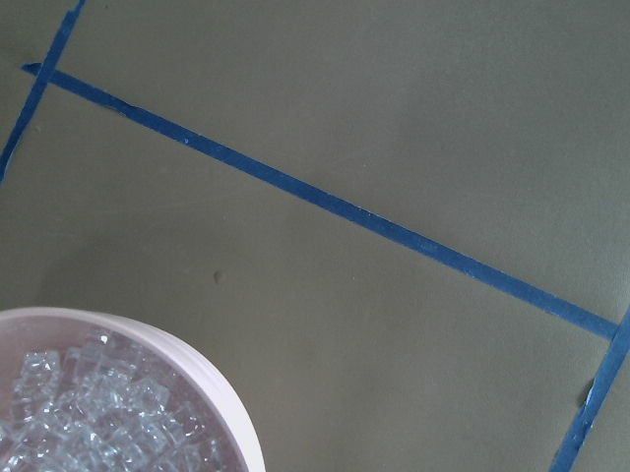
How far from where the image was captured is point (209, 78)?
0.296 m

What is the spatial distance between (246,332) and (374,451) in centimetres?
10.6

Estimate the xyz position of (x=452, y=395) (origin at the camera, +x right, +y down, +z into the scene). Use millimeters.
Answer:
(81, 96, 271)

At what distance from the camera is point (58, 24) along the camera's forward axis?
1.021ft

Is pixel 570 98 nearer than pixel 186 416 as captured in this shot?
No

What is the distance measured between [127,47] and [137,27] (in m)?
0.015

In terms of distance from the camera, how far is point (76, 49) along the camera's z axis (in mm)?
309

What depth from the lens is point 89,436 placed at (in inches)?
9.73

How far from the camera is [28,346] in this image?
255 mm

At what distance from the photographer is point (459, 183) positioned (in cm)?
27.5

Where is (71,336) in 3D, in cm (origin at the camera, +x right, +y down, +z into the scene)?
(-13.7, 5.7, 25.4)

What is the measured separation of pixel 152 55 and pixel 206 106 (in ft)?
0.171

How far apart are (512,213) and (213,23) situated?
0.225m

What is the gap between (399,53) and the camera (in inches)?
11.10

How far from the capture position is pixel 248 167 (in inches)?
11.45

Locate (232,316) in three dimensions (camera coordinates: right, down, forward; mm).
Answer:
(-53, 52, 289)

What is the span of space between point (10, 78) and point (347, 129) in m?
0.238

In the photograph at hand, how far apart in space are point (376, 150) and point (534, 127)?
0.094m

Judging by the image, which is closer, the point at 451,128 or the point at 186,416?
the point at 186,416

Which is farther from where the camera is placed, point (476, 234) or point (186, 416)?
point (476, 234)

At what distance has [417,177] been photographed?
27.8cm
